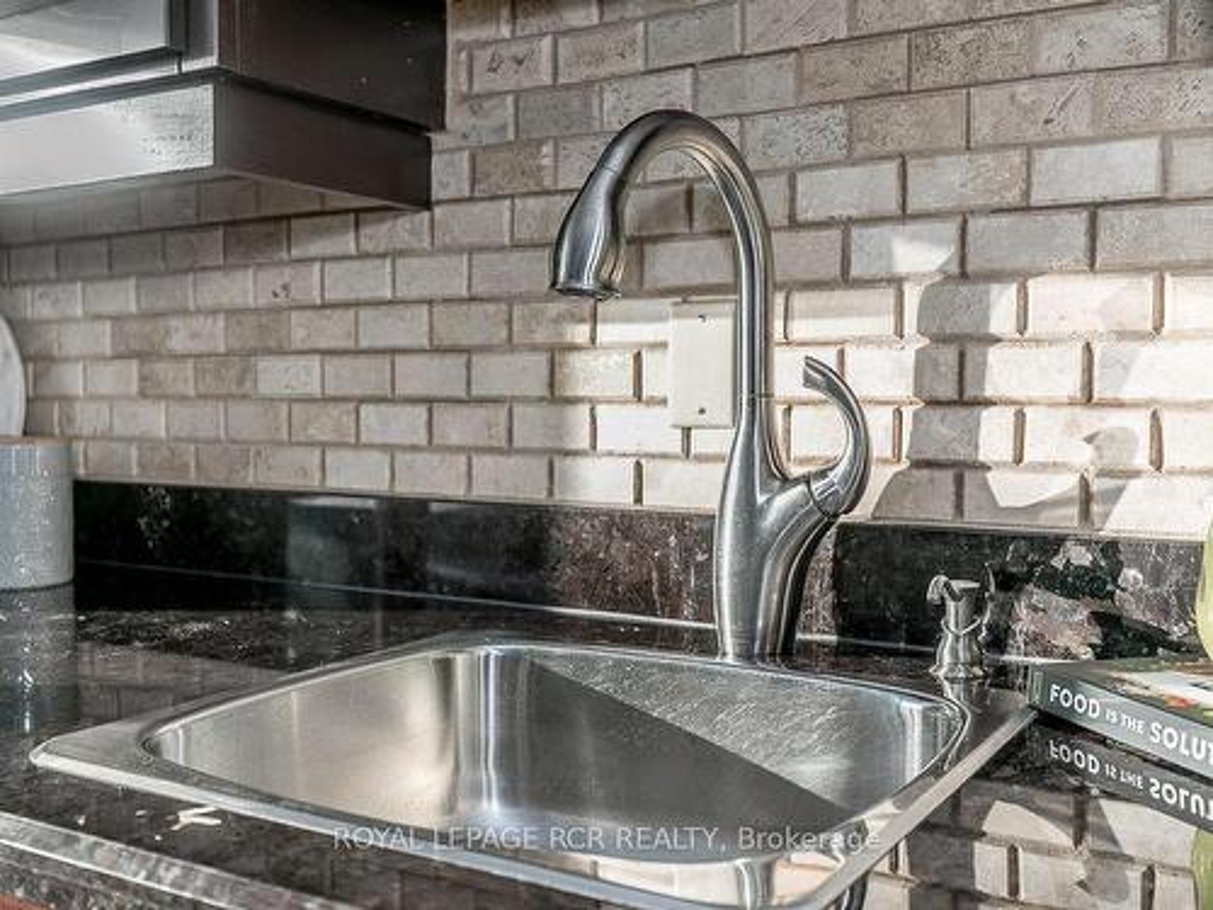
Q1. What's the as-the-crow-flies distance from the beige brick tile near column 1090, row 304 to the outlet cover plate near column 702, row 365? No need to be exact. Tell me briefly.
A1. Somewhere around 1 ft.

Q2. Please tell me the depth of the faucet handle near column 855, row 452 as seen from the camera. No need to be exact. Answer in a sentence.
A2. That's 5 ft.

Q3. How far is the beige brick tile near column 1090, row 304 from where the picture was taken? No need to be exact. Tell me briefly.
A3. 5 ft, roughly.

Q4. Is the camera more than 9 ft away from the outlet cover plate near column 702, row 365? Yes or no?
A4. no

